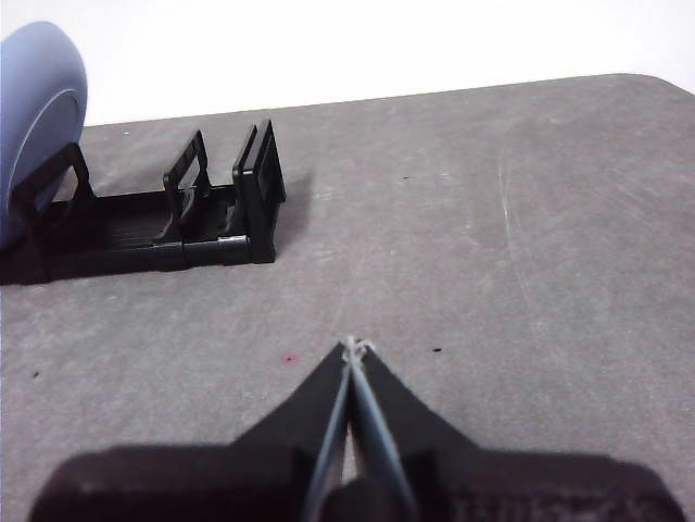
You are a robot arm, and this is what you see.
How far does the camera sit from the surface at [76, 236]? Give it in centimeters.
~43.2 centimeters

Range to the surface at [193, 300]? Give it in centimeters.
~35.3 centimeters

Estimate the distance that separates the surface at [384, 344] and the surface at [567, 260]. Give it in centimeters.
~15.1 centimeters

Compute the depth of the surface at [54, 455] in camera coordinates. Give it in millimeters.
~253 millimeters

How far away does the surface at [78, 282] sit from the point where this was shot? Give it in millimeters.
~388 millimeters

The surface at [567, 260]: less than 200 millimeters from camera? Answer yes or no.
No

